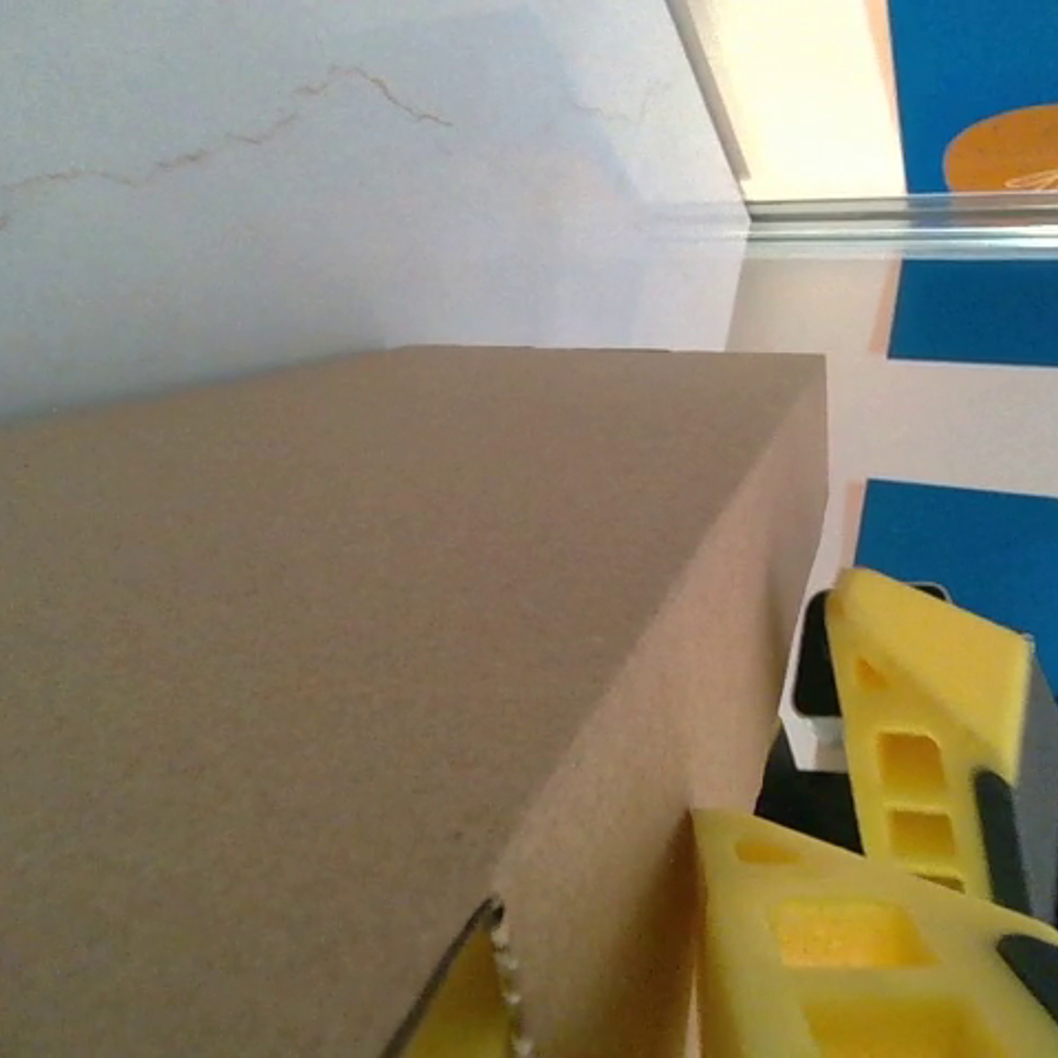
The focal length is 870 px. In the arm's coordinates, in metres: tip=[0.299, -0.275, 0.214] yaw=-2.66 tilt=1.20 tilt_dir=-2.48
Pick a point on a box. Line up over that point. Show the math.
Box: pixel (342, 664)
Going straight down, the gripper lands: left of the picture
Error right in the picture ~ -0.014 m, after correcting for the viewing angle (in raw pixels, the point is right of the landing spot)
Error up in the picture ~ 0.024 m
Picture right, in the arm's axes = (cos(yaw), sin(yaw)) = (cos(-2.66), sin(-2.66)) = (-0.886, -0.463)
Picture up, in the arm's axes = (-sin(yaw), cos(yaw)) = (0.463, -0.886)
Move = error right * picture right + error up * picture up = -0.014 * (-0.886, -0.463) + 0.024 * (0.463, -0.886) = (0.024, -0.015) m
New position = tip + move = (0.299, -0.275) + (0.024, -0.015) = (0.323, -0.290) m
Length of the move = sqrt(0.024**2 + (-0.015)**2) = 0.028 m
Lined up already (within 0.02 m)? 0.028 >= 0.02, so no
